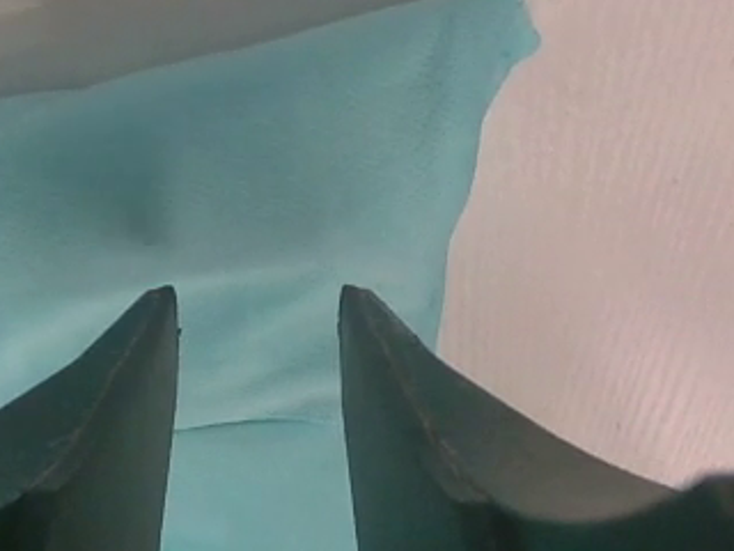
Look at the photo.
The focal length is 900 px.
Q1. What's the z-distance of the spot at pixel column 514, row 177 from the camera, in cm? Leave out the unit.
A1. 20

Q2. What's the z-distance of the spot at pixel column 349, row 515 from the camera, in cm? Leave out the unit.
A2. 25

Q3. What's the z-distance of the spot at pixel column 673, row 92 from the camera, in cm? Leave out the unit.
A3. 19

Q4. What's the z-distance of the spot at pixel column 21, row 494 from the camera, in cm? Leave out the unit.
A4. 7

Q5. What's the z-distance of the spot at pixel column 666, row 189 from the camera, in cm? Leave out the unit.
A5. 21

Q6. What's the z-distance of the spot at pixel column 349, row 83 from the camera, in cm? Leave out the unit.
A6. 15

